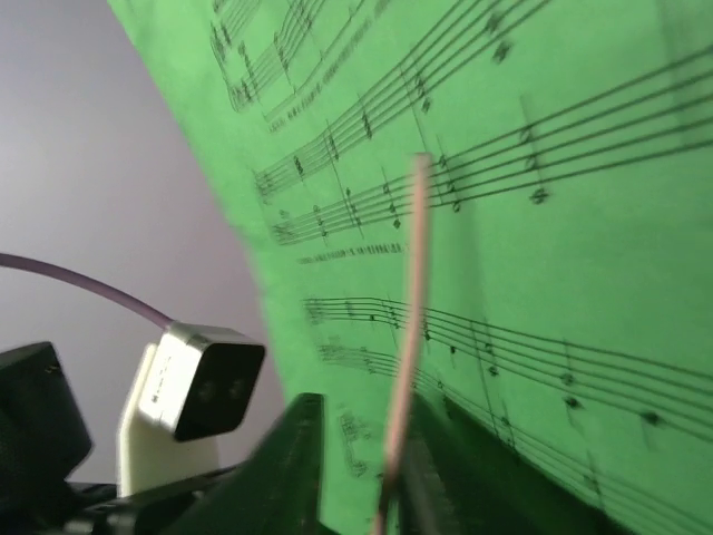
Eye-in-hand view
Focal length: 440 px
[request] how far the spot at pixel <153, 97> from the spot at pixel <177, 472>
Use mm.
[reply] 517 millimetres
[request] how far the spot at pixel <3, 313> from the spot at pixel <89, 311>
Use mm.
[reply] 85 millimetres
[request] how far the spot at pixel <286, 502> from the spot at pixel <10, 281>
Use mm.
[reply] 586 millimetres
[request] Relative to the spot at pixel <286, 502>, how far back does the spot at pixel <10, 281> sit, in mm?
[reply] 439 millimetres
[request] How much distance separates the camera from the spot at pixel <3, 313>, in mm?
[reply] 492 millimetres
